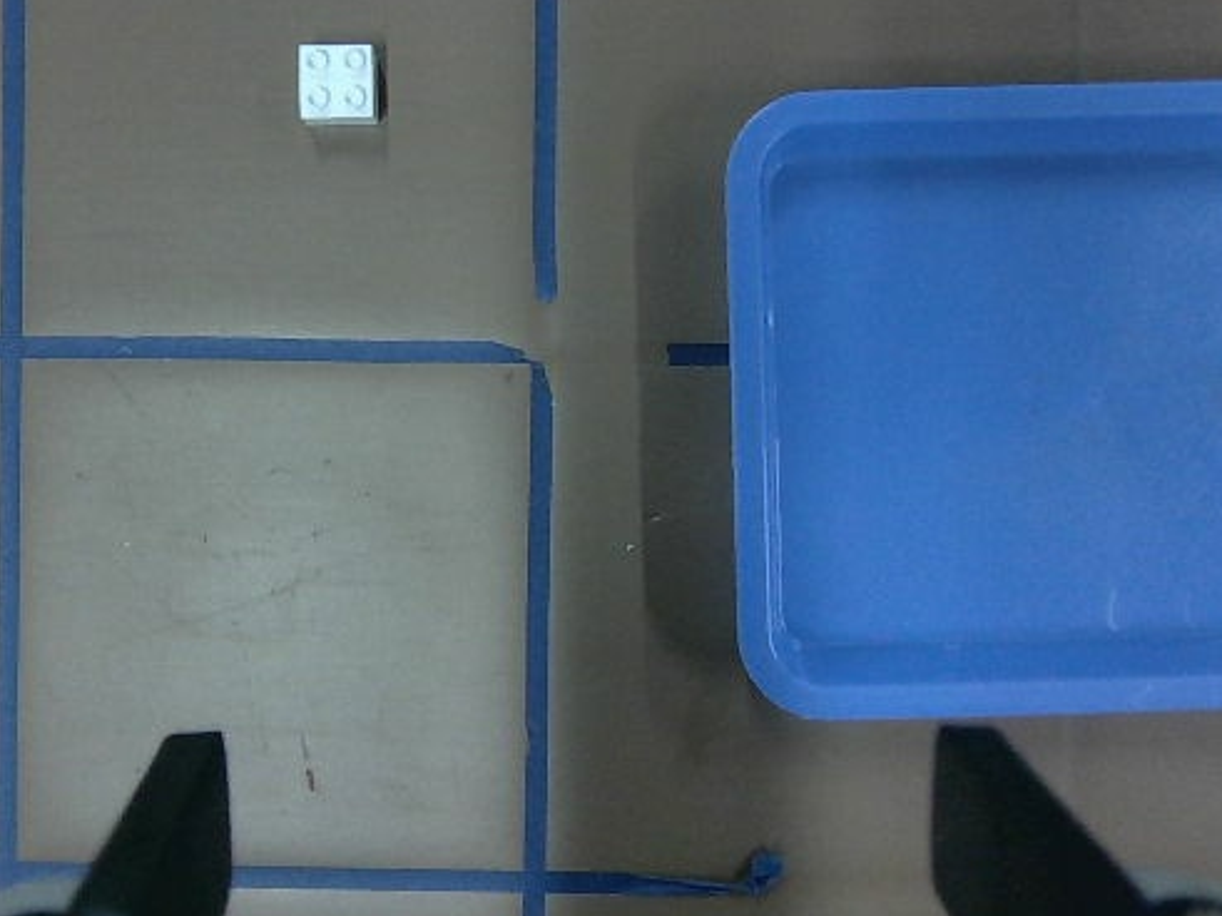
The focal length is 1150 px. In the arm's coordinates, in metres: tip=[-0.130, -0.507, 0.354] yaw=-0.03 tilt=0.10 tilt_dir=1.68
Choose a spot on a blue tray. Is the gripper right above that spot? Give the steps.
Blue tray: at (1006, 297)
Going straight down, the gripper lands at: (537, 451)
Error right in the image: about 0.209 m
Error up in the image: about 0.067 m
Image right, in the arm's axes = (cos(yaw), sin(yaw)) = (cos(-0.03), sin(-0.03)) = (1.000, -0.030)
Image up, in the arm's axes = (-sin(yaw), cos(yaw)) = (0.030, 1.000)
Move = error right * image right + error up * image up = 0.209 * (1.000, -0.030) + 0.067 * (0.030, 1.000) = (0.211, 0.061) m
New position = tip + move = (-0.130, -0.507) + (0.211, 0.061) = (0.081, -0.446) m
Length of the move = sqrt(0.211^2 + 0.061^2) = 0.220 m
Lined up (within 0.02 m)? 0.220 >= 0.02, so no
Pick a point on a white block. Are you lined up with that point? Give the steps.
White block: at (337, 75)
Going straight down, the gripper lands at: (537, 451)
Error right in the image: about -0.087 m
Error up in the image: about 0.167 m
Image right, in the arm's axes = (cos(yaw), sin(yaw)) = (cos(-0.03), sin(-0.03)) = (1.000, -0.030)
Image up, in the arm's axes = (-sin(yaw), cos(yaw)) = (0.030, 1.000)
Move = error right * image right + error up * image up = -0.087 * (1.000, -0.030) + 0.167 * (0.030, 1.000) = (-0.082, 0.170) m
New position = tip + move = (-0.130, -0.507) + (-0.082, 0.170) = (-0.212, -0.337) m
Length of the move = sqrt((-0.082)^2 + 0.170^2) = 0.189 m
Lined up (within 0.02 m)? 0.189 >= 0.02, so no
